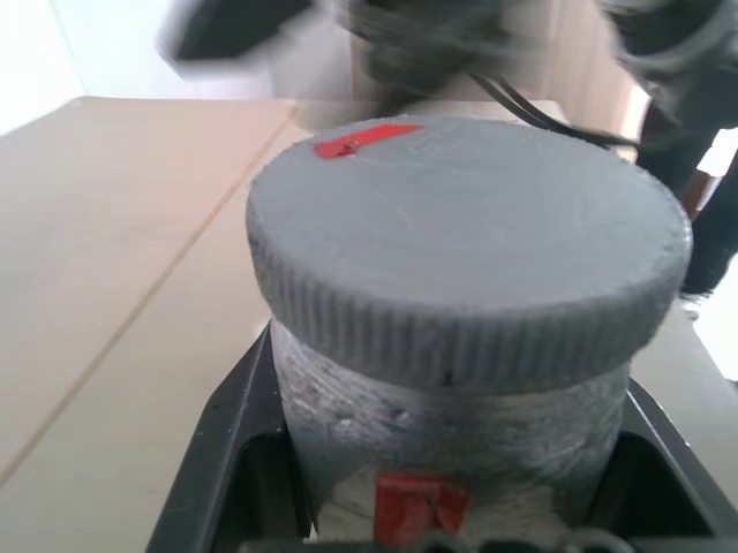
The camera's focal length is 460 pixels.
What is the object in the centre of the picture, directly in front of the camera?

A grey lidded container

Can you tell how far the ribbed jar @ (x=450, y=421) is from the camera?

~5.3 centimetres

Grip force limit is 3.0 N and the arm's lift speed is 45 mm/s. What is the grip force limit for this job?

The grip force limit is 3.0 N.

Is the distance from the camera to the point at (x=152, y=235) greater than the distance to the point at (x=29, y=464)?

yes

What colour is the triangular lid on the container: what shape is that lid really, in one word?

Round

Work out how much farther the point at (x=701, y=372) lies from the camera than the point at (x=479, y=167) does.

~20.4 centimetres

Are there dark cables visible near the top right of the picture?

Yes, there are

